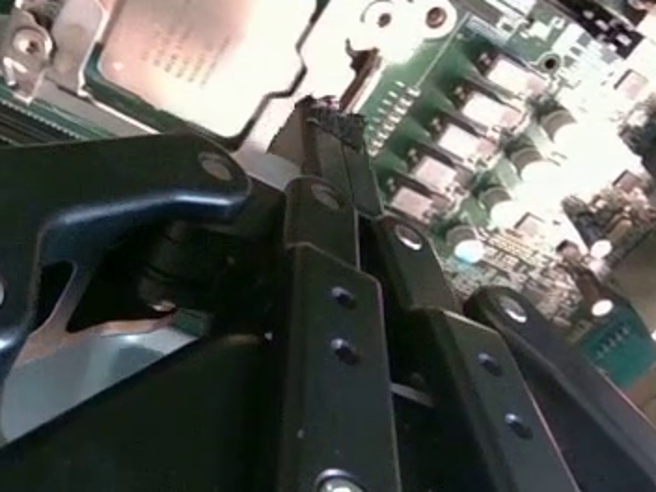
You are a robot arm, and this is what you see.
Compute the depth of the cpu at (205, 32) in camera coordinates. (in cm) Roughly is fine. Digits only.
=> 16
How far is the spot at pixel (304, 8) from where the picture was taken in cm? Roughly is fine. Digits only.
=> 16
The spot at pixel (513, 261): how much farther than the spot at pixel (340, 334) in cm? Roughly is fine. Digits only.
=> 13
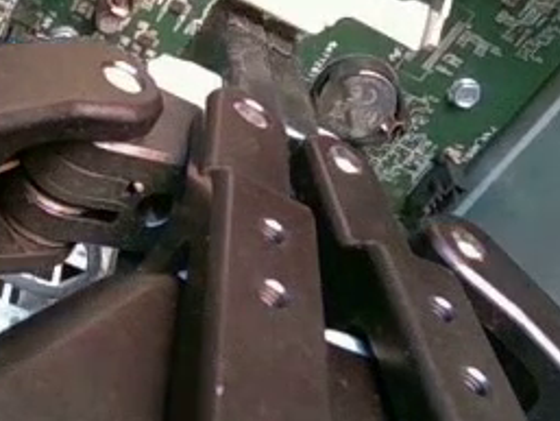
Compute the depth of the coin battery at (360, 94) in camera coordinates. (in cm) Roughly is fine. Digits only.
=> 21
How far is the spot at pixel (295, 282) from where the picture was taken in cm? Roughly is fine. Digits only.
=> 9
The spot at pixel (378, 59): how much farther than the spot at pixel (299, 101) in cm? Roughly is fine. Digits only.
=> 7
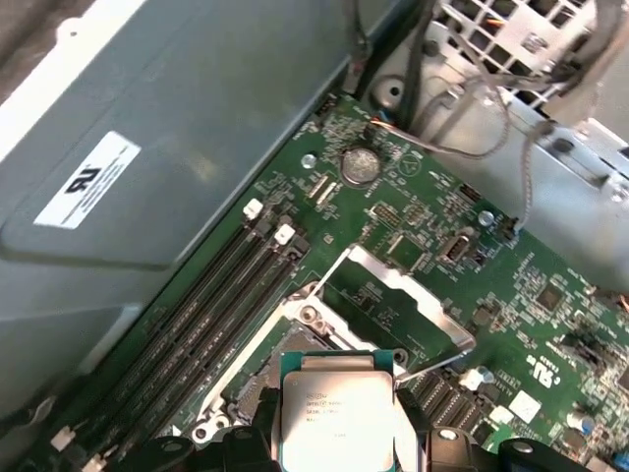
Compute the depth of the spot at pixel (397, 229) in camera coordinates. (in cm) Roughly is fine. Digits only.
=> 21
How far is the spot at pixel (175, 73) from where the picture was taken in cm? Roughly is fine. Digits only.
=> 10
